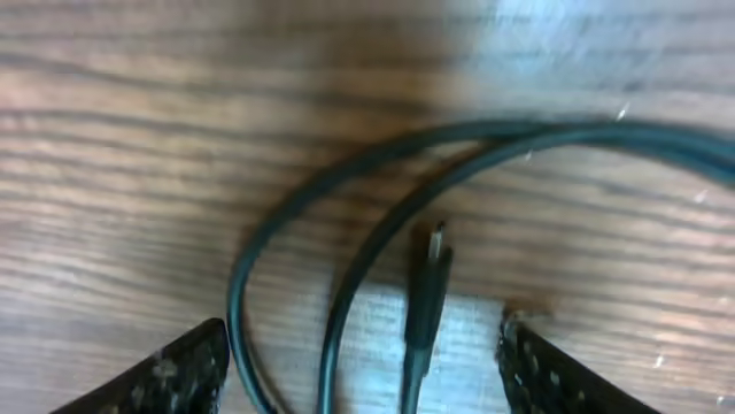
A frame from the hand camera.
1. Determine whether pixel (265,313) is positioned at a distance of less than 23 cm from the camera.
yes
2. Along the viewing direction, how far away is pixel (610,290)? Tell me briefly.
Depth: 8.9 cm.
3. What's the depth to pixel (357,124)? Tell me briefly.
It's about 8.1 cm away.
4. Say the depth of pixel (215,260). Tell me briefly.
About 9.6 cm.
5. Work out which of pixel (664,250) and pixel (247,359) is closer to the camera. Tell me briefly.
Pixel (664,250) is closest.
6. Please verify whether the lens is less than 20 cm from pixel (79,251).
yes
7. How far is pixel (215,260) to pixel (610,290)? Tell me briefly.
About 9.8 cm.
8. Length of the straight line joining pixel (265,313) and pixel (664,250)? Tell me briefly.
The distance is about 9.8 cm.
